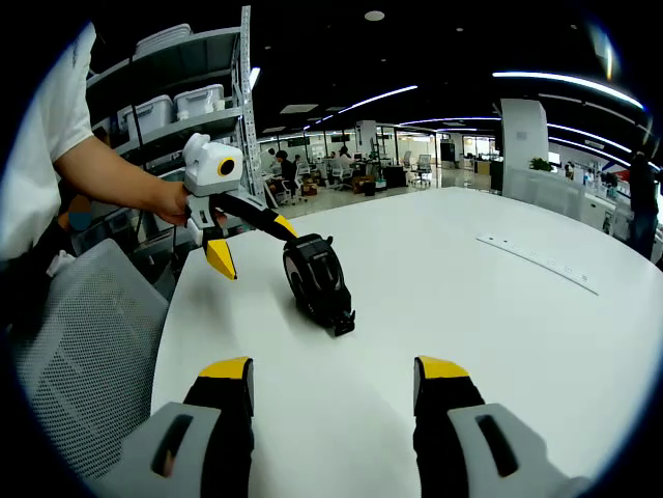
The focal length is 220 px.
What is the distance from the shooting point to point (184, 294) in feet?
1.035

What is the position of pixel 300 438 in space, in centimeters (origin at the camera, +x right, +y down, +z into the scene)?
(-2.5, 13.1, 11.6)

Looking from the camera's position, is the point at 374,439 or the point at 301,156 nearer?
the point at 374,439

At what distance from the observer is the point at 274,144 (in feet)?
16.779

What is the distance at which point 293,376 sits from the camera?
0.171m

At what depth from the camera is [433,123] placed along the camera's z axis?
478.2cm

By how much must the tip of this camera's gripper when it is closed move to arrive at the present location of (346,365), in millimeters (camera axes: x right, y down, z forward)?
(6, 35, 52)

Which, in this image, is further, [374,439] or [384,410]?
[384,410]

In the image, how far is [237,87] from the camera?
1.042 metres

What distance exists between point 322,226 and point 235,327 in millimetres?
353

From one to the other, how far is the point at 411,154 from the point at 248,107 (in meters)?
5.423

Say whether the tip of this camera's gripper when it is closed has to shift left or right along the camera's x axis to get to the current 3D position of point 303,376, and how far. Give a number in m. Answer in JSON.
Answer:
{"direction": "left", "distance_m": 0.032}

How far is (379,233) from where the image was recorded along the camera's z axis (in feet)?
1.491

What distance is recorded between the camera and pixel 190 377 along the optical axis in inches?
6.40

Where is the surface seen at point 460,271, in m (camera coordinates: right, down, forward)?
(0.185, 0.022, 0.286)

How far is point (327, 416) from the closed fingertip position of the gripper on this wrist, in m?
0.060

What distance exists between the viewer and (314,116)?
4865 millimetres

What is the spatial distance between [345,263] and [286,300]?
0.119m

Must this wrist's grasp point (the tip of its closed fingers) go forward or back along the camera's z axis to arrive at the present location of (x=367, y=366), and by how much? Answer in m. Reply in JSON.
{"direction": "forward", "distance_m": 0.047}

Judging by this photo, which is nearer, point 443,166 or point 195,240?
point 195,240

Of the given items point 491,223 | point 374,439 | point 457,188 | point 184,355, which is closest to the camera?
point 374,439

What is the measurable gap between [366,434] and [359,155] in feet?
18.640

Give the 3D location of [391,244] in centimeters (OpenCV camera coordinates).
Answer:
(10.3, -2.2, 39.7)

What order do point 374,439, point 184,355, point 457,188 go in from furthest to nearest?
1. point 457,188
2. point 184,355
3. point 374,439

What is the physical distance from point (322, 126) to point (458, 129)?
3770 mm

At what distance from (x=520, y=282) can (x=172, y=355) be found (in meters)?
0.470

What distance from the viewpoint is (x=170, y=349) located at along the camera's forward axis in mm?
196
